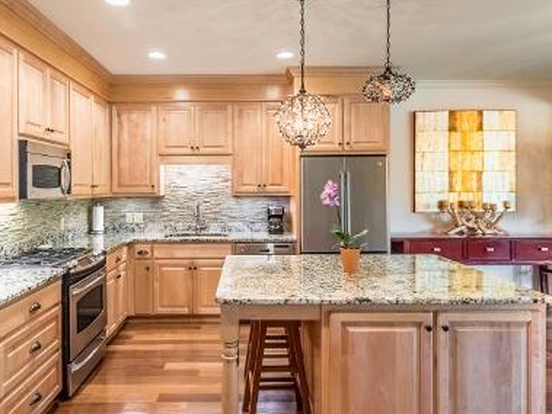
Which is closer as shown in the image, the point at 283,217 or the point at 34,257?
the point at 34,257

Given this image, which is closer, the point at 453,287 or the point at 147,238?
the point at 453,287

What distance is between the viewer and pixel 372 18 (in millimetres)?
3043

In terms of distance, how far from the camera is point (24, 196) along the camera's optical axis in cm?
267

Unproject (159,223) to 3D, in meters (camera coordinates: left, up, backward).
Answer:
(1.39, -0.19, -4.96)

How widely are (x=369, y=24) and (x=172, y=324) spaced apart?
336 centimetres

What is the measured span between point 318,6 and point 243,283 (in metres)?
1.86

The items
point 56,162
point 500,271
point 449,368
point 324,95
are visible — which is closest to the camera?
point 449,368

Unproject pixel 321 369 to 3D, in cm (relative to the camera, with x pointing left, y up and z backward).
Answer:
(-21, -80, -217)

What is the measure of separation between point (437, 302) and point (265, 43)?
245 centimetres

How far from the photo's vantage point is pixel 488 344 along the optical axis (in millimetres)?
2153

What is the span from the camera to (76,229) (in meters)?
4.35

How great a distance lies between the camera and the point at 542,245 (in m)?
4.78

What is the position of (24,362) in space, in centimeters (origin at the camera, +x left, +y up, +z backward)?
(136, -83, -223)

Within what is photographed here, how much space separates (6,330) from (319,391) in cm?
158

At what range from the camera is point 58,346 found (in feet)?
8.86

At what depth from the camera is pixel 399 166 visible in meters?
5.07

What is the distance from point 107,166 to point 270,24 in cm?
240

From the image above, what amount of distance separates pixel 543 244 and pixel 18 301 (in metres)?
4.91

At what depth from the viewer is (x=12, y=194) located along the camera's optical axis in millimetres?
2565

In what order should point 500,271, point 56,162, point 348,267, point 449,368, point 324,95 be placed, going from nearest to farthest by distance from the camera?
point 449,368
point 348,267
point 56,162
point 324,95
point 500,271

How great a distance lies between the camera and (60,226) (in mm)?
3984

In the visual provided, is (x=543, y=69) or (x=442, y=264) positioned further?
(x=543, y=69)
